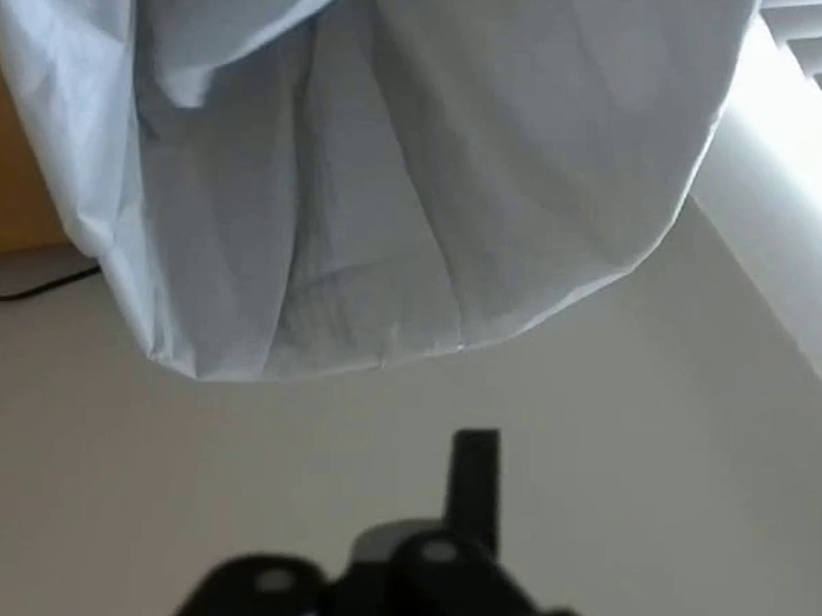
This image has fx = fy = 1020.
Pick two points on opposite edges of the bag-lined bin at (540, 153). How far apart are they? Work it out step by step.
Actual span ~ 21.7 cm
Opposite edges: (25, 129), (717, 129)
Apparent span = 717 - 25 = 692 px
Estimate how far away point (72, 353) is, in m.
0.640
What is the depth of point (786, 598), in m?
0.583
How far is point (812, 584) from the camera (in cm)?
59.1
